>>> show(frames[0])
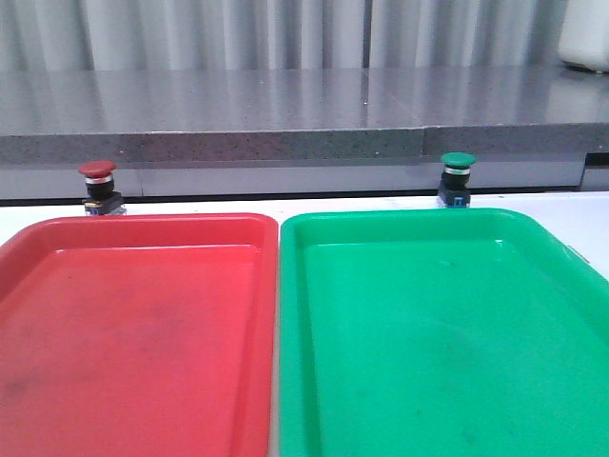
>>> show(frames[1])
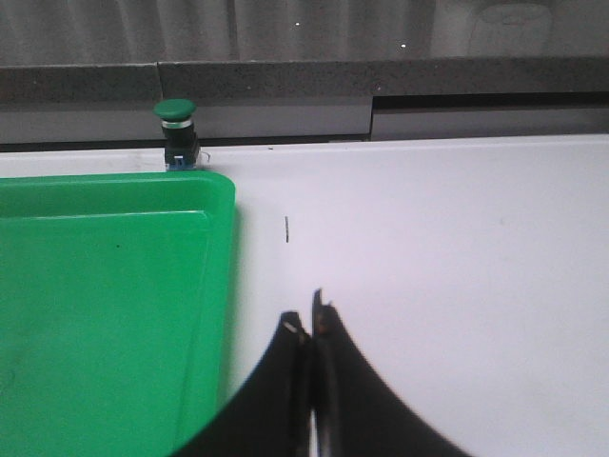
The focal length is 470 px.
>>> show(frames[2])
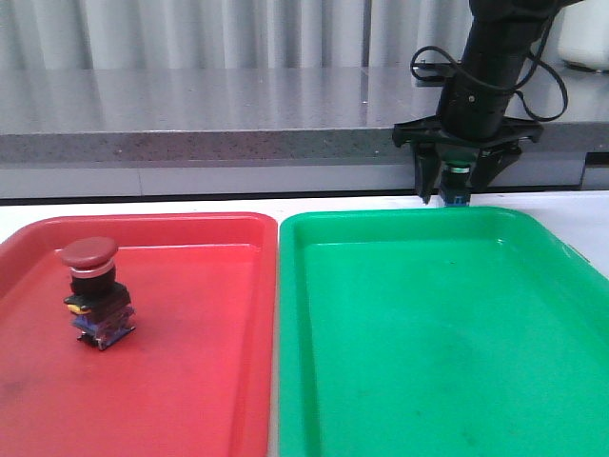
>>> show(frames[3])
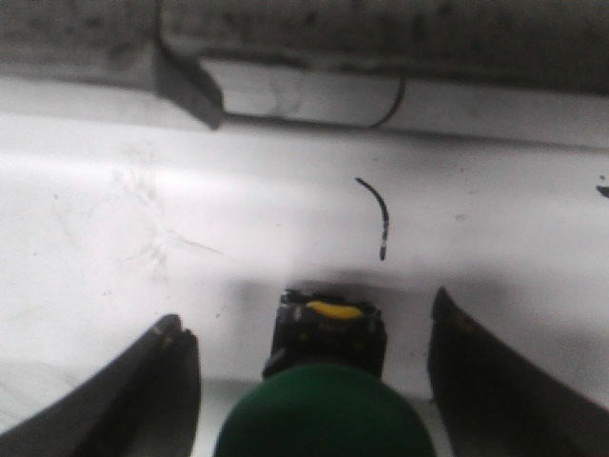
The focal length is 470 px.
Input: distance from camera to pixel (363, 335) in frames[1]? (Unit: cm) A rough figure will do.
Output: 30 cm
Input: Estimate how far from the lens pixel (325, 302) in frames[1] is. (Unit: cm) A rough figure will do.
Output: 32 cm
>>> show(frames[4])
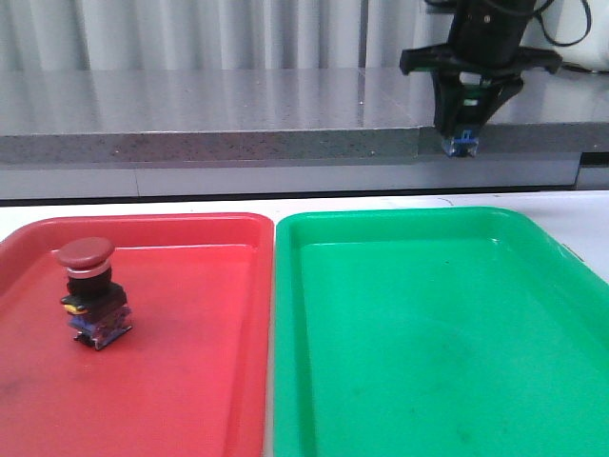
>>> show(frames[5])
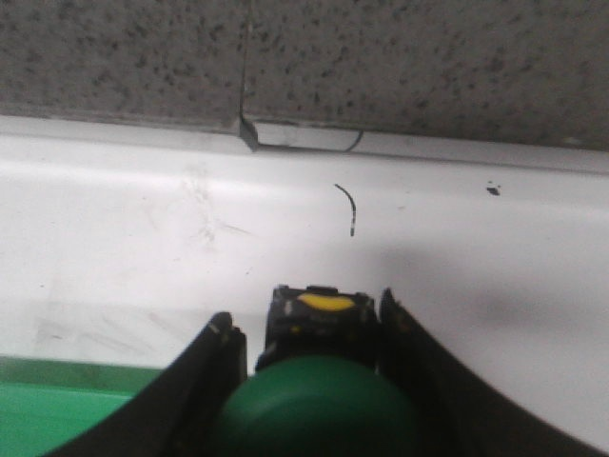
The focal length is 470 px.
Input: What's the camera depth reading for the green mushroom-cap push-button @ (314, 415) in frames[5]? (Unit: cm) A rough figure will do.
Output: 8 cm
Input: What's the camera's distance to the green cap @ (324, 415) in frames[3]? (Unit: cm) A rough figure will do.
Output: 8 cm
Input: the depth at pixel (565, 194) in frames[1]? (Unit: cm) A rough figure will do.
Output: 44 cm
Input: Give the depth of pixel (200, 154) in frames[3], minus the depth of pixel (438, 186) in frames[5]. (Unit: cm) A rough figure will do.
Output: -8 cm
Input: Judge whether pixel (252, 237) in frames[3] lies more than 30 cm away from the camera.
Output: No
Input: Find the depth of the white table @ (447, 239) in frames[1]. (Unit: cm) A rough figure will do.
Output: 38 cm
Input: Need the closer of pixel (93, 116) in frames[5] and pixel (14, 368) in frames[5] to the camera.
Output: Pixel (93, 116) in frames[5]
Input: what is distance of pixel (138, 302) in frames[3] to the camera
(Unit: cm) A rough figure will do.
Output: 15 cm
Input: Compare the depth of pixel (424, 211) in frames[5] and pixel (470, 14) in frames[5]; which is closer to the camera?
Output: Pixel (470, 14) in frames[5]
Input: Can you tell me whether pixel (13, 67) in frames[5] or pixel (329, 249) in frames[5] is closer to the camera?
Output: Pixel (13, 67) in frames[5]
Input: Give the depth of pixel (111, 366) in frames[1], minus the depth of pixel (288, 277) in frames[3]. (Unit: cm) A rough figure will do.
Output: 12 cm
